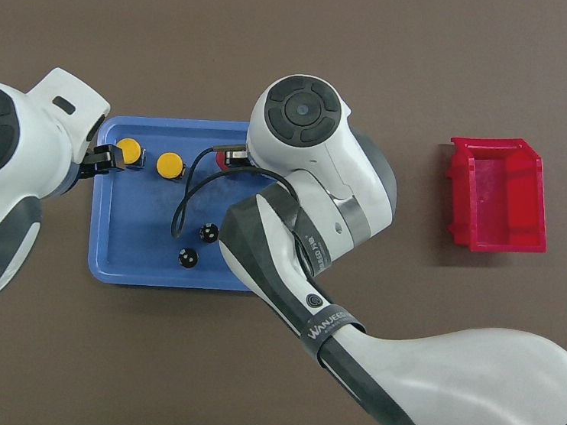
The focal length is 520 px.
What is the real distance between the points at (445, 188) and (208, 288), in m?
0.414
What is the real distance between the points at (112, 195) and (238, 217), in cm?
39.7
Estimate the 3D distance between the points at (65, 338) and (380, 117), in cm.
62.6
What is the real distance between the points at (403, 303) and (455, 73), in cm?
39.2
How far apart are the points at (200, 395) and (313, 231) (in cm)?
45.9
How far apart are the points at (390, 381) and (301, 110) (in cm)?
22.9
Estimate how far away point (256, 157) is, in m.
0.581
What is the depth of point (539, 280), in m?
0.841
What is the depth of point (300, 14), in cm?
88.7
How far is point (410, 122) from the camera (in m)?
0.871
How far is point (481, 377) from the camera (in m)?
0.355
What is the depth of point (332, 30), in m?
0.885
